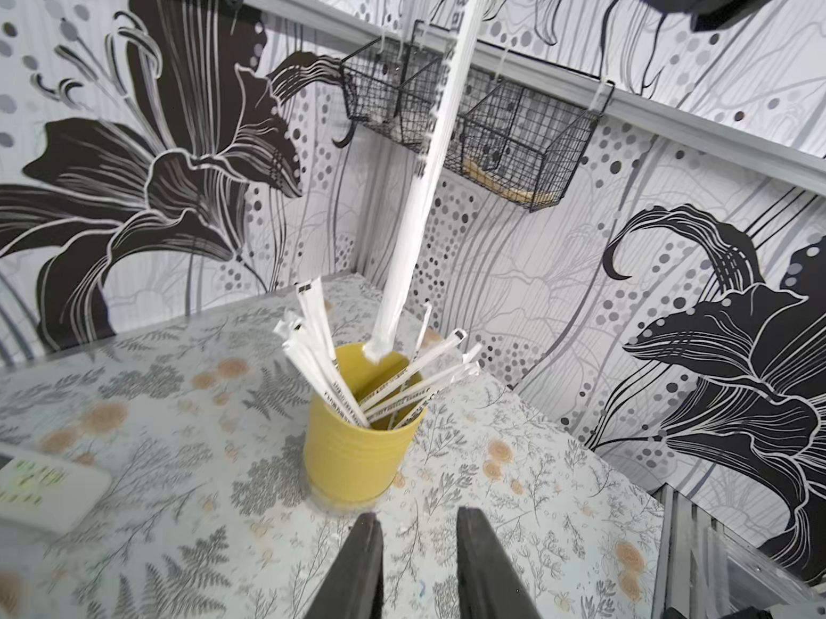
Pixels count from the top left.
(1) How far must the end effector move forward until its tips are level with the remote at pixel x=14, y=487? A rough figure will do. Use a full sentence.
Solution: Along the tool axis, the remote at pixel x=14, y=487 sits beyond the tool tip by 16 cm.
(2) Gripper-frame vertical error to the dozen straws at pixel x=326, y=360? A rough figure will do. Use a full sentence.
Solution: The up/down move of the end effector in its own frame that lines it up with the dozen straws at pixel x=326, y=360 is 8 cm down.
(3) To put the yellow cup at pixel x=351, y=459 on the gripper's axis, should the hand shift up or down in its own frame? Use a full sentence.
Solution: For pointing at the yellow cup at pixel x=351, y=459, the required vertical shift in gripper coordinates is down.
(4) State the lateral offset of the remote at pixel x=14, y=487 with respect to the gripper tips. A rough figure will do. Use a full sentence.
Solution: To line the gripper up with the remote at pixel x=14, y=487, it needs to move 36 cm left.
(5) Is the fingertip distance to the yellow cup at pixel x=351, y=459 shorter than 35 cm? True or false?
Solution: True
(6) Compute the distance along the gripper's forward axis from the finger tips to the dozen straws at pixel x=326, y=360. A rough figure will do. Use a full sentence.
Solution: To be level with the dozen straws at pixel x=326, y=360, the gripper must still advance 20 cm.
